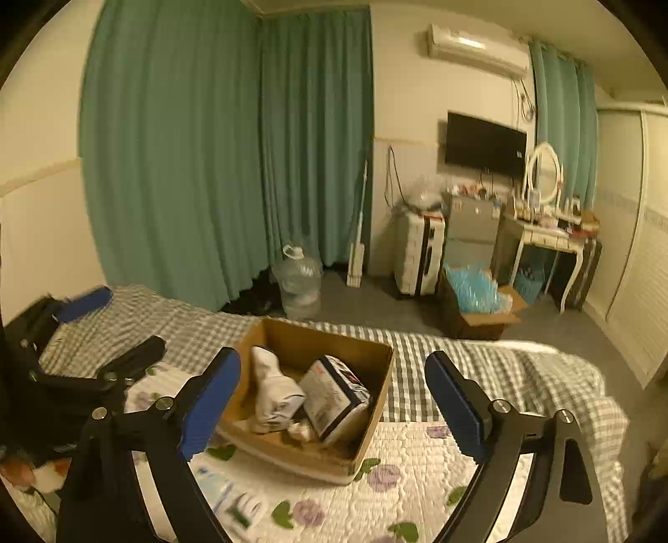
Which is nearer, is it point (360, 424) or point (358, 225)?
point (360, 424)

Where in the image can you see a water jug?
(299, 282)

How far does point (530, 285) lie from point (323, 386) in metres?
1.893

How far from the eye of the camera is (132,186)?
764 mm

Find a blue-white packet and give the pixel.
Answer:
[221, 493]

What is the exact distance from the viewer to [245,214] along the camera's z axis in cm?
178.5

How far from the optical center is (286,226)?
2165 mm

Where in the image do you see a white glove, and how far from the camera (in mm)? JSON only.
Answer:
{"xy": [274, 386], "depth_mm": 331}

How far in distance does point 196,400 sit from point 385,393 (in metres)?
0.279

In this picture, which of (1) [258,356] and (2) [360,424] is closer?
(2) [360,424]

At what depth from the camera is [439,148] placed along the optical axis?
164.0cm

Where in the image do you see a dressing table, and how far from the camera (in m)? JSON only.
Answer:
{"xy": [547, 242], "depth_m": 1.380}

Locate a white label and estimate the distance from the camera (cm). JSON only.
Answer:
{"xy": [334, 399], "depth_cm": 30.2}

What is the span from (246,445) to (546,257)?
8.054 feet

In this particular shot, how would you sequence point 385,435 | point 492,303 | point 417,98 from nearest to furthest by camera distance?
point 385,435
point 492,303
point 417,98

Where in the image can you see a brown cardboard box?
[378, 391]

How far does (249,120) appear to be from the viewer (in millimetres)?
1592

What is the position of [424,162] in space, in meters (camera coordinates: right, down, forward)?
(0.679, -0.888, 1.713)

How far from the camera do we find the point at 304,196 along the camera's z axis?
2.045m

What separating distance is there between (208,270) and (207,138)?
2.586ft

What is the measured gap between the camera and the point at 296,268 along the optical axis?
1554 millimetres

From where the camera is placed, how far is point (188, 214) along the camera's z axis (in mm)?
1163

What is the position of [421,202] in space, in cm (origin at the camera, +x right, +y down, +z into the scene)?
(56.8, -50.8, 156.0)
